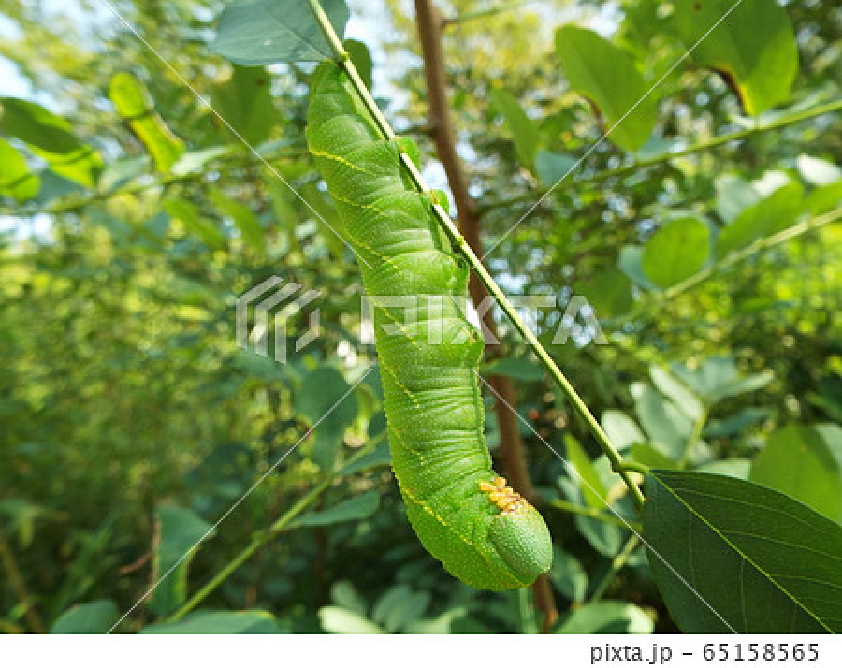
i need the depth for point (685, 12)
About 0.203 m.
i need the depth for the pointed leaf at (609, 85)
About 0.219 m.
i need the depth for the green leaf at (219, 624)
About 0.213 m.
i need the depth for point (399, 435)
About 0.195 m.
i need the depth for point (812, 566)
About 0.143 m.
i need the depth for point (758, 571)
About 0.147 m.
